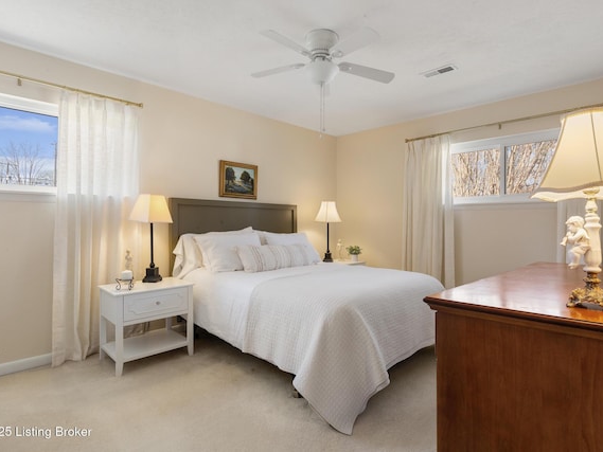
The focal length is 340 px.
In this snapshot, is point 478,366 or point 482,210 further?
point 482,210

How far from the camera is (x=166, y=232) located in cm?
344

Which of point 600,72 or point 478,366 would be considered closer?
point 478,366

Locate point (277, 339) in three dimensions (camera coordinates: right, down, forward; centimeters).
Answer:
(-16, 76, 227)

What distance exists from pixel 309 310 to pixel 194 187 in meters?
2.16

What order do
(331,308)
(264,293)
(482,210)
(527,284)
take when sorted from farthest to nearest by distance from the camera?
(482,210) > (264,293) > (331,308) > (527,284)

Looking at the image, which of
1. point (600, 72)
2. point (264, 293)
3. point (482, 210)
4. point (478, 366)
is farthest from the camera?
point (482, 210)

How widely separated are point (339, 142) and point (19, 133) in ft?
12.6

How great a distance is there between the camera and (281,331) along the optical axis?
224 centimetres

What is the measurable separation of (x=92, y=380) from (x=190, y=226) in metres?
1.59

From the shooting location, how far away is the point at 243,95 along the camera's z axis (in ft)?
11.8

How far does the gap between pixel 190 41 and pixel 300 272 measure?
6.70 feet

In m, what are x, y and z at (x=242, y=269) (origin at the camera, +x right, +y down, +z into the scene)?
(-0.56, 0.41, 3.21)

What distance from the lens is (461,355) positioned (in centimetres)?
104

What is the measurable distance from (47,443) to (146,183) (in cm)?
217

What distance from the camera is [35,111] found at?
2.85m

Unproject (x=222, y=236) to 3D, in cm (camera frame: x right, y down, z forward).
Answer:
(-79, 11, 339)

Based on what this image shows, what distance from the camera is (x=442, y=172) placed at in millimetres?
3965

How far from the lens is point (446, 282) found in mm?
3829

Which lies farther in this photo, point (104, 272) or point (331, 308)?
point (104, 272)

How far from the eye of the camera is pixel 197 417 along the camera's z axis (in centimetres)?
202

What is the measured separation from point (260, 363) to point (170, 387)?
690mm

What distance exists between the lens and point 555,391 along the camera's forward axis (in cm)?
89
